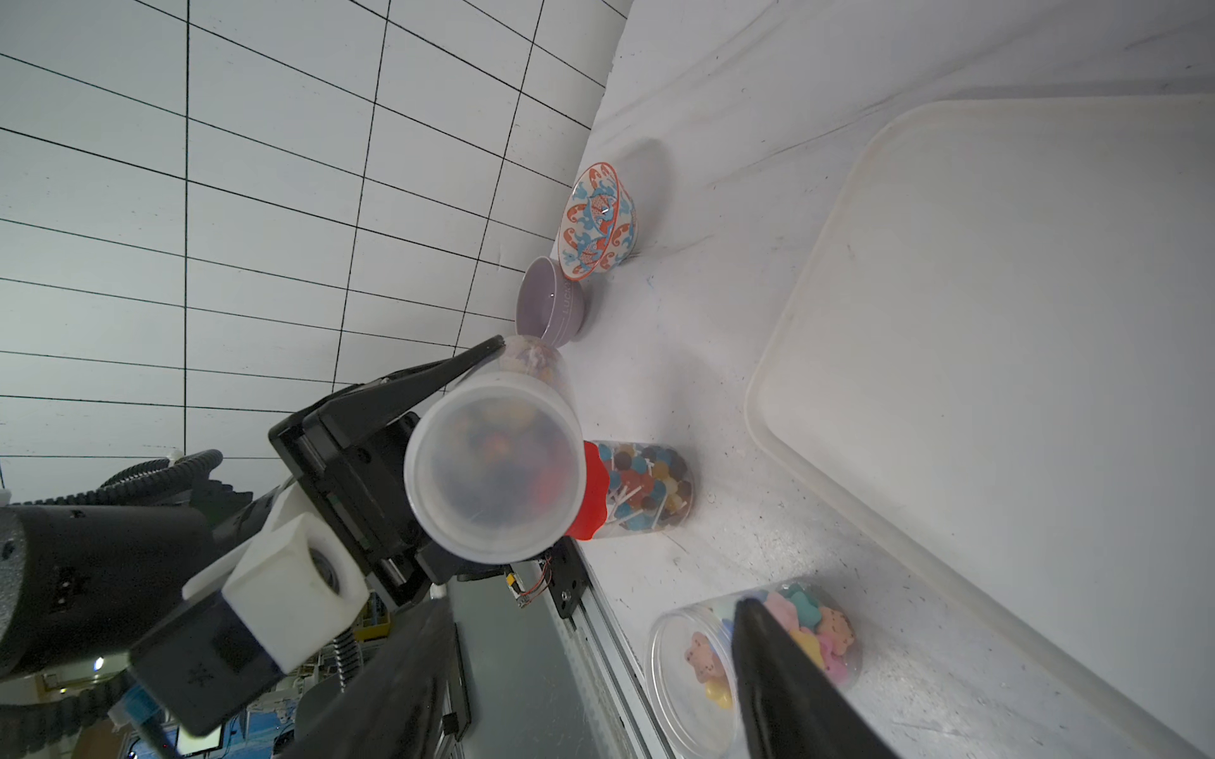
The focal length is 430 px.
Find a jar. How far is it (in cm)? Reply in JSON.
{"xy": [690, 662], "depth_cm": 23.9}
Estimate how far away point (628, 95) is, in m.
0.528
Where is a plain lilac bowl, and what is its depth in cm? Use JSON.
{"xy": [563, 302], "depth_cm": 50.5}
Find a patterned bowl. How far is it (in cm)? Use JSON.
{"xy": [597, 193], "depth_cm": 50.3}
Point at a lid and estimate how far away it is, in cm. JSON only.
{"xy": [495, 462], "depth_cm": 13.0}
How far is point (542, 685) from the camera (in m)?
0.550
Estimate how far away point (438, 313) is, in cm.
67.5
